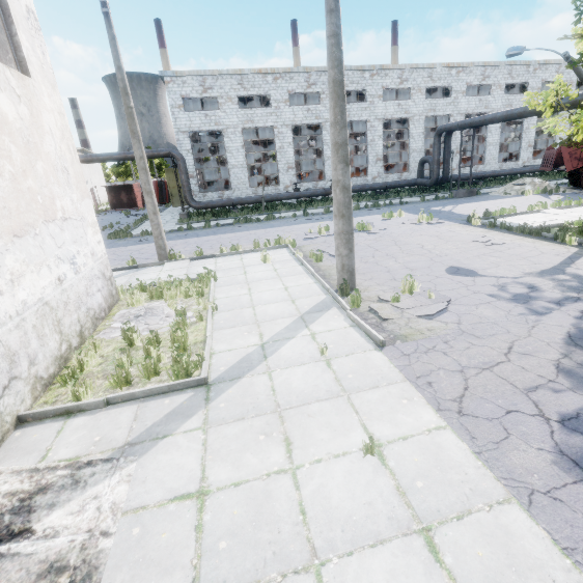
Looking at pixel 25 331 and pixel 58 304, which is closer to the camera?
pixel 25 331

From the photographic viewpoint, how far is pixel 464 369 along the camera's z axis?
16.7 feet

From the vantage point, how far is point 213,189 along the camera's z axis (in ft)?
156

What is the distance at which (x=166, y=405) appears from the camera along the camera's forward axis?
5.15 metres

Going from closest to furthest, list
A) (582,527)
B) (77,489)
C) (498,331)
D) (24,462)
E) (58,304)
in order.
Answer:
(582,527)
(77,489)
(24,462)
(498,331)
(58,304)

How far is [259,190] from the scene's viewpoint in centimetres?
3112

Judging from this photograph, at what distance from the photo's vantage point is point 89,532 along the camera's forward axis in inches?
133

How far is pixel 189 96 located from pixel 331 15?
25240 millimetres

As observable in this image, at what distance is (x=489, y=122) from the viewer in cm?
2031

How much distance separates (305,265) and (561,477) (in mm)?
8603

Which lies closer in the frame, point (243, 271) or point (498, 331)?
point (498, 331)

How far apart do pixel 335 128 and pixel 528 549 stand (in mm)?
7536

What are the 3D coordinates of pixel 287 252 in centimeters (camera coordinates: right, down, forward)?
(-12, -160, 1341)

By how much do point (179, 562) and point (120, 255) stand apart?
15.4 m

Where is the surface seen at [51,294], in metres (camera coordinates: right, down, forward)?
(-4.50, 0.03, 6.48)

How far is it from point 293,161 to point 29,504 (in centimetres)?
3095

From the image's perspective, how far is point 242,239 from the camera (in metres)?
17.1

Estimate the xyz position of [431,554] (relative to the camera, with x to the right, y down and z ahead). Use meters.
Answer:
(1.19, 2.23, 2.83)

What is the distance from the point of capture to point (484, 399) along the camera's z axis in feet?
14.6

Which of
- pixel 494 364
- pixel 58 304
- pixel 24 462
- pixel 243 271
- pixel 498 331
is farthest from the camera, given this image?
pixel 243 271

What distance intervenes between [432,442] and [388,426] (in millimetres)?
533

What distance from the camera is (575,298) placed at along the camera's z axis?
6.94 meters

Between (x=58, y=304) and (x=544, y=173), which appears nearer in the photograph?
(x=58, y=304)
